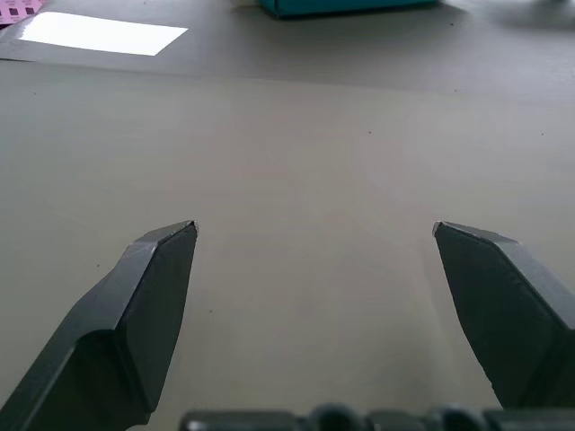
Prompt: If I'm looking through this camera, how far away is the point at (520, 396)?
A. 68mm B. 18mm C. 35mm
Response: A.

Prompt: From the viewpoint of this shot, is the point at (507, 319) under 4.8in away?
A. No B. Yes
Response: B.

